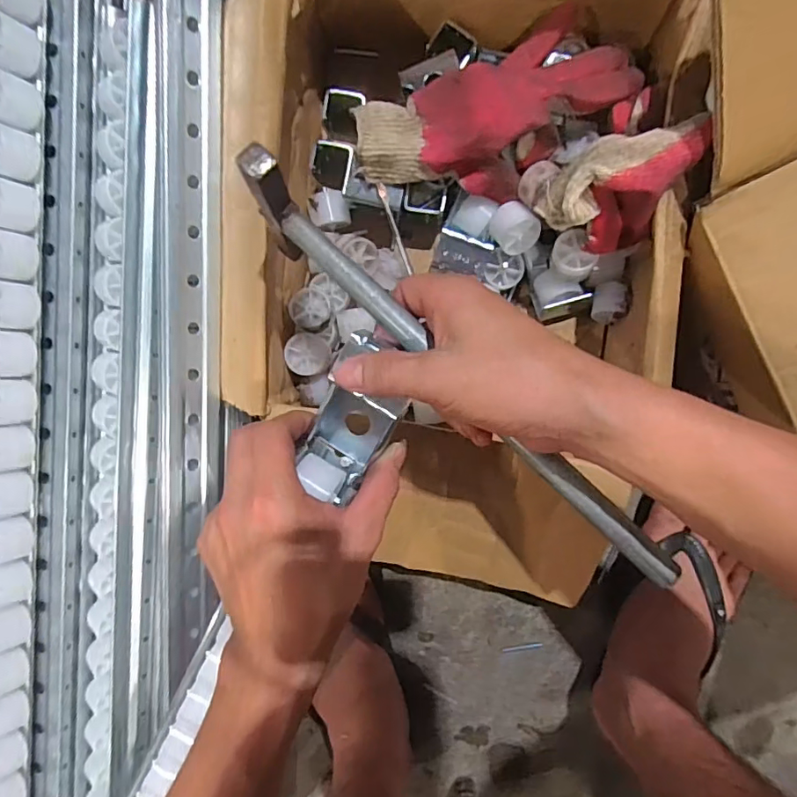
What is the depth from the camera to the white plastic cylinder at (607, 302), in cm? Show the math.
Opposite edges: (609, 281), (609, 324)
Physical size parallel to the image plane ≈ 3.5 cm
Size in the image = 324 - 281 = 43 px
Focal length ≈ 520 px
Depth = focal length × physical size / size in the image = 520 × 3.5 / 43 = 42.3 cm
